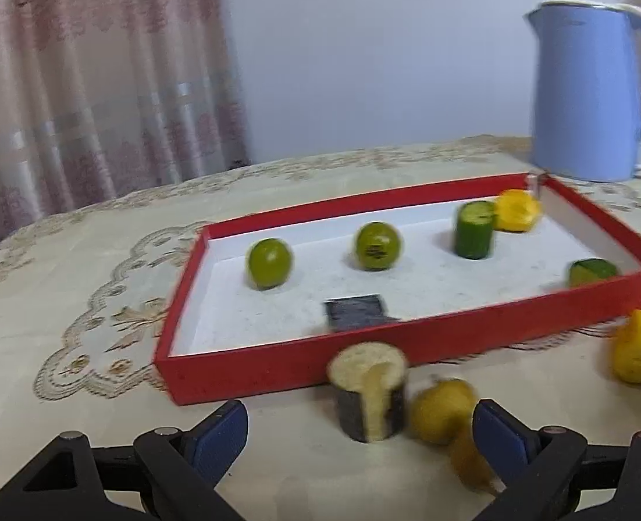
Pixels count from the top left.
### So is the cut dark-skinned stub @ (x=369, y=400) further from the camera than 10 centimeters, would you say?
yep

### So is point (x=533, y=232) further from the camera than 80 centimeters, would you say?
nope

### So is point (x=118, y=366) further from the camera than 41 centimeters, would you say?
nope

### So is point (x=265, y=107) further from the camera than 330 centimeters, would you say?
nope

### So is point (x=388, y=169) further from the camera than 100 centimeters, would you say?
nope

### So is point (x=472, y=292) further from the camera than 20 centimeters, would you say?
yep

